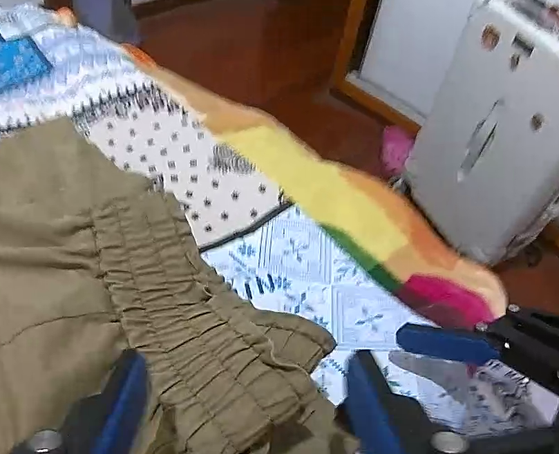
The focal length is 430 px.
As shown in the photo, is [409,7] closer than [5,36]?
No

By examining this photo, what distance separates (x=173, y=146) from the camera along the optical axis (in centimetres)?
36.6

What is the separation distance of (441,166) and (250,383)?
95.1 cm

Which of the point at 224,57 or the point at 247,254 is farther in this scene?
the point at 224,57

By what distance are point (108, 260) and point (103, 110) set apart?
23.8 cm

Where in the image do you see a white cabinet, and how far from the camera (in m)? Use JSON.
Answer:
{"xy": [515, 132], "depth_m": 0.775}

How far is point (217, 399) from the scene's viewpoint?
0.167 m

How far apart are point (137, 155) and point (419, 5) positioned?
1.120 meters

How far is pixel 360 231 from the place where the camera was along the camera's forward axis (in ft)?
1.106

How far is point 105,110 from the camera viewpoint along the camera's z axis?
38.0cm

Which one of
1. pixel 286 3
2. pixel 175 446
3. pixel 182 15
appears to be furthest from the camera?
pixel 286 3

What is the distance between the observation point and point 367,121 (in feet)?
4.659

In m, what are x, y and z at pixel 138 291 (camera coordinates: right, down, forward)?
(-0.068, 0.031, 0.195)

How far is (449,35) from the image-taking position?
3.632 ft

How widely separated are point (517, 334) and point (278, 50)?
1.705 metres

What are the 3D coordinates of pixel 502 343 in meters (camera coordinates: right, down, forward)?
(0.117, 0.058, 0.193)

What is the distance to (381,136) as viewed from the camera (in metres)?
1.357

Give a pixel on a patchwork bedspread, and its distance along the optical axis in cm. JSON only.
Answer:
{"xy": [300, 277], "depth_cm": 29.3}

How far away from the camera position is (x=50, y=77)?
1.349 ft
